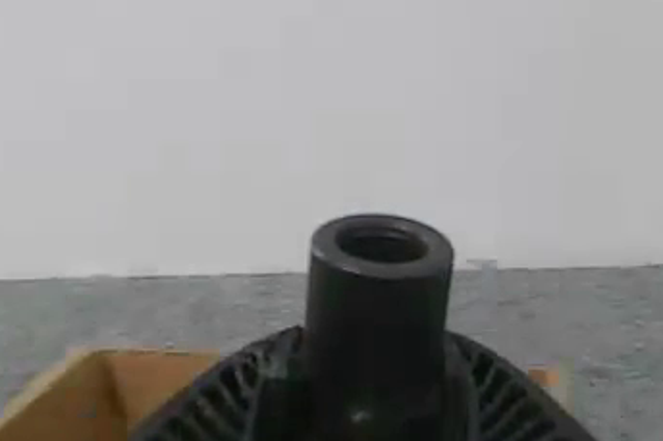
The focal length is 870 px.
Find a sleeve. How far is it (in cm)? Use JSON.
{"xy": [380, 289], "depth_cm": 10.6}
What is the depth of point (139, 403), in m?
0.273
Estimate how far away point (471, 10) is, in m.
0.374
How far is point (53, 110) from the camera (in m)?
0.404
